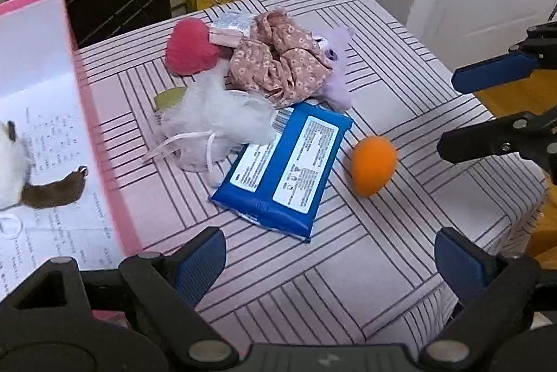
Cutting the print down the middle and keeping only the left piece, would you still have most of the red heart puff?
yes
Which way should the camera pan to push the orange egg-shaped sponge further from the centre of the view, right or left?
left
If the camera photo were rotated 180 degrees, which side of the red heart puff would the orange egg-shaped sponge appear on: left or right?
left
